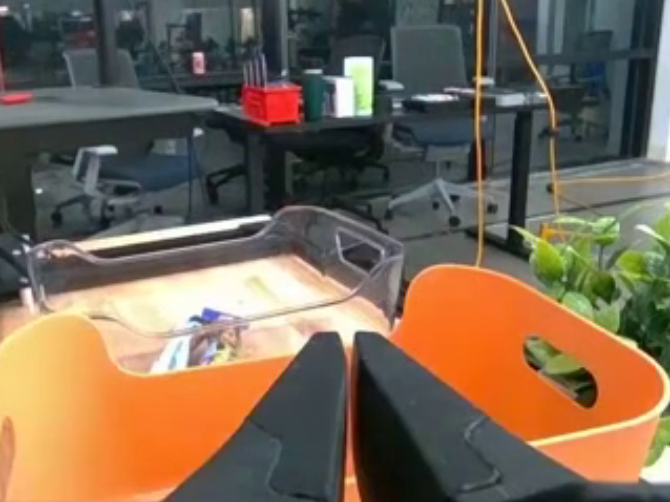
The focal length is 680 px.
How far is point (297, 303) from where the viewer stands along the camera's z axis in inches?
27.17

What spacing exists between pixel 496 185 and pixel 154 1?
219.1 cm

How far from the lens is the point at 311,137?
2.902 meters

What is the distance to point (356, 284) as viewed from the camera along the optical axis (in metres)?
0.722

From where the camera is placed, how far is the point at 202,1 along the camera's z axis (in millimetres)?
3871

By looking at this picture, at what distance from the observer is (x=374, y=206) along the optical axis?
3.645 metres

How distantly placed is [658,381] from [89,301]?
57.2 centimetres

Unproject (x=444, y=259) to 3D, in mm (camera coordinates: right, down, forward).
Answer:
(524, 39, 3385)

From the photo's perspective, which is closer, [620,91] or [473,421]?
[473,421]

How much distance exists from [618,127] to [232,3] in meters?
2.970

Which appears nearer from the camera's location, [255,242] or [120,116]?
[255,242]

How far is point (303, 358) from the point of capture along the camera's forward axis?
0.307 ft

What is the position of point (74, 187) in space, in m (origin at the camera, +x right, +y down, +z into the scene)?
(-1.141, -0.276, 2.893)

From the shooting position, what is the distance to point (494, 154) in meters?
3.745

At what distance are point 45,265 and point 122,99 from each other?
703mm

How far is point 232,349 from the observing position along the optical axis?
1.819 ft

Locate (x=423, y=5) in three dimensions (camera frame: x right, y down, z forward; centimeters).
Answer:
(56.0, -158.7, 441.7)

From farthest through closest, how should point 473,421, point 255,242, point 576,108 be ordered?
point 576,108, point 255,242, point 473,421

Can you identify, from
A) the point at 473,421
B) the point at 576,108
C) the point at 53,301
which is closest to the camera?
the point at 473,421

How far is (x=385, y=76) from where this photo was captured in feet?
11.731

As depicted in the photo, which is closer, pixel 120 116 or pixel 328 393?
pixel 328 393

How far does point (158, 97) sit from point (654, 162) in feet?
15.377

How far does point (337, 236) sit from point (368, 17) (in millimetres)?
3843
